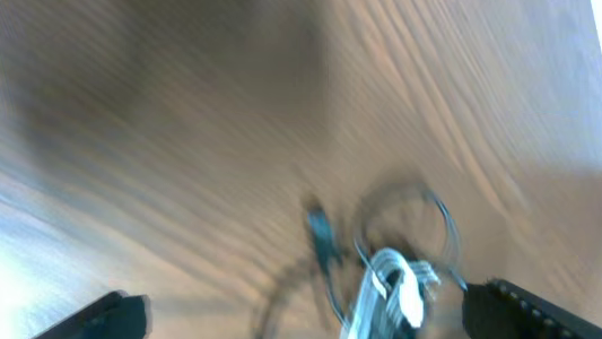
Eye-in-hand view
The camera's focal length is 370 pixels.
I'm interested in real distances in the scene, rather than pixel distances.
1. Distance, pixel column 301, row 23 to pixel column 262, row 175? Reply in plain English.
roughly 9.3 cm
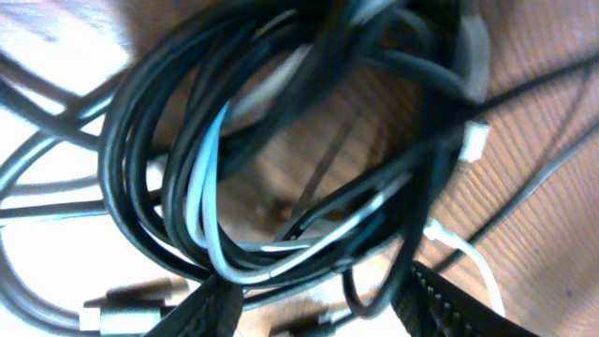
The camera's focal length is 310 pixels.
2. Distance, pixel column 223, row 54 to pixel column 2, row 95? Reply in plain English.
roughly 4.9 cm
